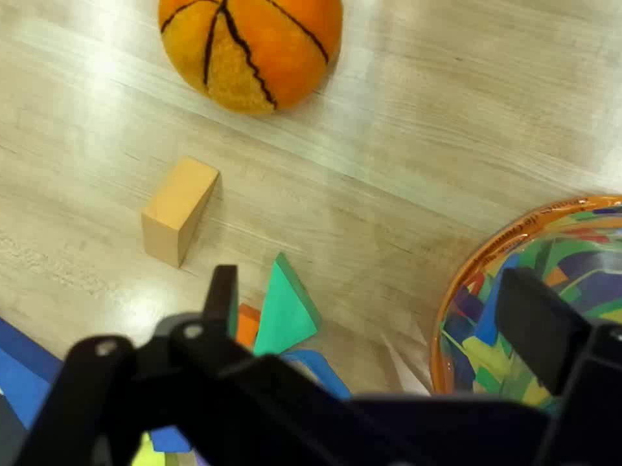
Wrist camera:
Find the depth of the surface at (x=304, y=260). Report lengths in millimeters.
Looks like 442 mm.
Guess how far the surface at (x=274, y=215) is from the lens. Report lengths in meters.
0.437 m from the camera.
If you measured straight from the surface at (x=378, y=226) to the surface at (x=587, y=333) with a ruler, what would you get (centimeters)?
Just about 30.5 cm.
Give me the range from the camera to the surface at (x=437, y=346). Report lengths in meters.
The surface at (x=437, y=346) sits about 0.423 m away.
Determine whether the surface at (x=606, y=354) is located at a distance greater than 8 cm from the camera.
Yes.
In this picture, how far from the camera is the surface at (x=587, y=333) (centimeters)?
It's about 12.7 cm away.
